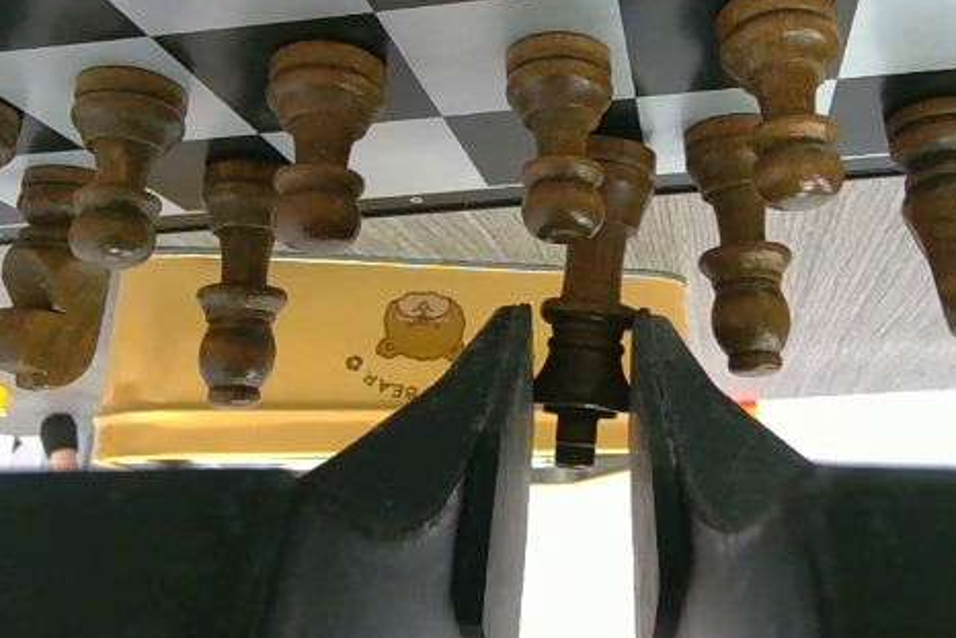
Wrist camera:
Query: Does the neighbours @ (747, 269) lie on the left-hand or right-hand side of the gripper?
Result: right
